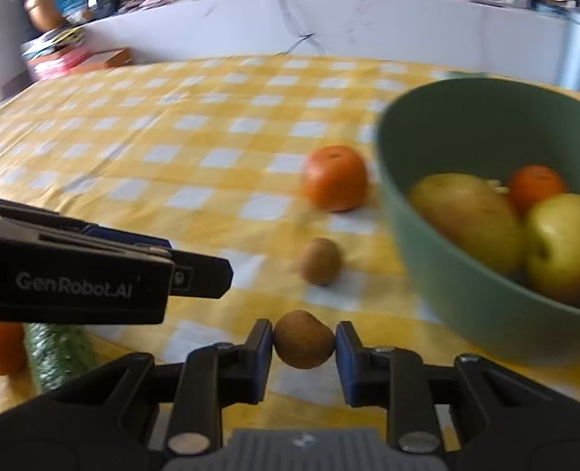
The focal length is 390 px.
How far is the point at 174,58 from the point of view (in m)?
1.77

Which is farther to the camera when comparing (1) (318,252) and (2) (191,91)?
(2) (191,91)

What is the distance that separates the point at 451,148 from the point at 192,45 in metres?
1.78

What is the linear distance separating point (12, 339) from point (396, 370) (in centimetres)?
21.2

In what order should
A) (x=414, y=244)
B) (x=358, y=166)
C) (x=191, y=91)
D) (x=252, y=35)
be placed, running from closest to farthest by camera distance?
(x=414, y=244) < (x=358, y=166) < (x=191, y=91) < (x=252, y=35)

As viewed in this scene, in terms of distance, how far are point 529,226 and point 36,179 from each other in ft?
1.41

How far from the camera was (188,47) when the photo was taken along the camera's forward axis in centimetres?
170.9

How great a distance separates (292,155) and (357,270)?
132 millimetres

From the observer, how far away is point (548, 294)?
16.2 centimetres

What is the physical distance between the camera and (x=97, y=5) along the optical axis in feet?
5.67

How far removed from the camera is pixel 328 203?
0.25 metres

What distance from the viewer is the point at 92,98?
1.603 feet

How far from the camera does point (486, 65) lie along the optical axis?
1.37 meters

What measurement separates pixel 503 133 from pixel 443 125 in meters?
0.05

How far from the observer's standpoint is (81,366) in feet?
0.53

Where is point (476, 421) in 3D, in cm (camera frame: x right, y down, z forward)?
(3.7, 3.7, 6.5)

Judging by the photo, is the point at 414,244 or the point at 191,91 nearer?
the point at 414,244

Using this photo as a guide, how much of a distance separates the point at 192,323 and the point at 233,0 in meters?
1.69

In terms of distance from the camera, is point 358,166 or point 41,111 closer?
point 358,166

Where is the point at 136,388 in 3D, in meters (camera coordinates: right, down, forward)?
(-0.033, 0.032, 0.074)

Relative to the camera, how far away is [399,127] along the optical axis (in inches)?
8.08

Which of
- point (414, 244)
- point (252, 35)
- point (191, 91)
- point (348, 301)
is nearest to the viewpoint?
point (414, 244)

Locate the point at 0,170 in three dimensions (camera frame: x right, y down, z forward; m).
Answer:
(-0.357, -0.080, 0.381)
